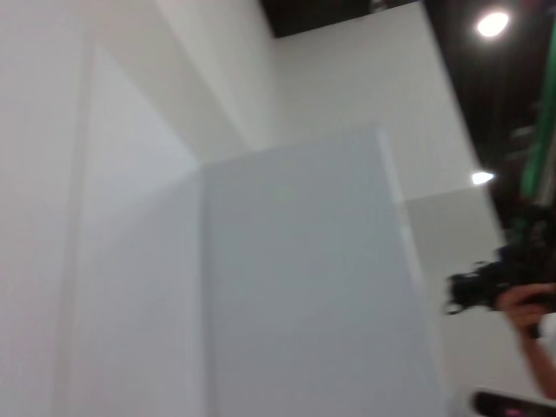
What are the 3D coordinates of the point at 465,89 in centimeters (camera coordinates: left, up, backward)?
(-158.9, 100.8, -439.7)

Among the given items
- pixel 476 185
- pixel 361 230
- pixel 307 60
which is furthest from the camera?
pixel 307 60

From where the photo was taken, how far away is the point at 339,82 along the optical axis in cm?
247.3

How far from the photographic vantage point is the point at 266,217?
3.349ft

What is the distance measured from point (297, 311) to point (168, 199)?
0.30m

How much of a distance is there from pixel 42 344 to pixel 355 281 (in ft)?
1.70

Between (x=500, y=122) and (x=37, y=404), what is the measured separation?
4826mm

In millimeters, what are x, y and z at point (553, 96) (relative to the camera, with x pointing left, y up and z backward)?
(-1802, 733, -3421)

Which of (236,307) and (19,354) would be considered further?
(236,307)

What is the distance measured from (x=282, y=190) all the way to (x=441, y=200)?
4.260 ft

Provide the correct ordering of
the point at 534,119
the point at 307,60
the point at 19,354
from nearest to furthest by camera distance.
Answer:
the point at 19,354 → the point at 307,60 → the point at 534,119

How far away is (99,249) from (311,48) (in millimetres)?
2120

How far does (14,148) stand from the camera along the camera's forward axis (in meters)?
0.58

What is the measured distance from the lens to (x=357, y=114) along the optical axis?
2.39 metres

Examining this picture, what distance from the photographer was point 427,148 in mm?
2257

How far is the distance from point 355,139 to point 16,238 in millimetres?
667

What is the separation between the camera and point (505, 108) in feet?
14.79

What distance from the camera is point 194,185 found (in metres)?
1.08

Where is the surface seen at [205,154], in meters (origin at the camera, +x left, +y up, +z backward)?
(0.151, 0.129, -1.199)

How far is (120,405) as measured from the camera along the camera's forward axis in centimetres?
65.9

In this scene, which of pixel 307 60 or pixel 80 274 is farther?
pixel 307 60

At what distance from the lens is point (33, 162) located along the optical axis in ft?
1.98
